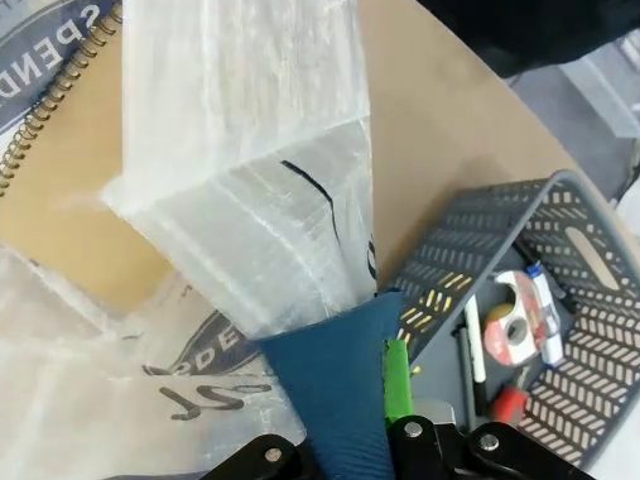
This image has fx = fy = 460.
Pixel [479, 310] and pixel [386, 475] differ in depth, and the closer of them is pixel [386, 475].
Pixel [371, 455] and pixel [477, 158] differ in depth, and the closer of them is pixel [371, 455].
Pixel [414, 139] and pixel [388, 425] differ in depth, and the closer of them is pixel [388, 425].
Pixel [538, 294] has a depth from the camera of 15.2 inches.
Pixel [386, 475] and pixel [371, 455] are 0.2 inches apart.
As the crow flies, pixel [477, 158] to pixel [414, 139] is 2.4 inches.
